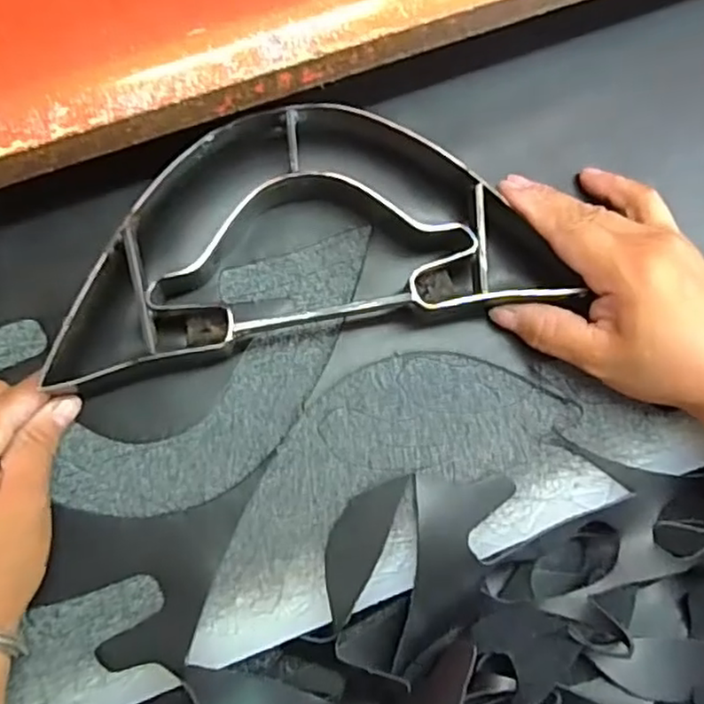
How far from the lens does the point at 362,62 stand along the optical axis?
322mm

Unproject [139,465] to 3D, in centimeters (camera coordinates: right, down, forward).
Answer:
(-10.6, 5.6, 33.3)

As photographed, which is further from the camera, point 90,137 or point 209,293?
point 209,293

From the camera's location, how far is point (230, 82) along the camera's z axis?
0.301 meters

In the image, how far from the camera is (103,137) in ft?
0.984

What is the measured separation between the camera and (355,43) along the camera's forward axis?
0.311 meters

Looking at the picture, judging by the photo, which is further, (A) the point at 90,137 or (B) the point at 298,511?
(B) the point at 298,511

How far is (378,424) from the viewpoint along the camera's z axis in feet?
1.141

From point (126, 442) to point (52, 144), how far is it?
144 millimetres

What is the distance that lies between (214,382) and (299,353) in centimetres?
4.6

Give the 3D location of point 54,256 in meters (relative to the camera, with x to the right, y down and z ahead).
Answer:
(-0.153, -0.049, 0.345)

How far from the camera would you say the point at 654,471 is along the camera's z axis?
0.356 meters

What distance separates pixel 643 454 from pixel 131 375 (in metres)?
0.270

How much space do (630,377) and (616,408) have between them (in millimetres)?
38

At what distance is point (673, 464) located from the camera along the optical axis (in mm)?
357

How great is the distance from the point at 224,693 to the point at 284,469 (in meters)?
0.109

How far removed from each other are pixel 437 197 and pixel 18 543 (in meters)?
0.264

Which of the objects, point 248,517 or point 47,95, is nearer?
point 47,95

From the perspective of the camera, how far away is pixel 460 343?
1.184 feet

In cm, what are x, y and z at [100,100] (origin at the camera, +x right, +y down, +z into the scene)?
(-11.0, -11.0, 29.4)

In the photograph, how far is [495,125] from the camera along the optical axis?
379 millimetres
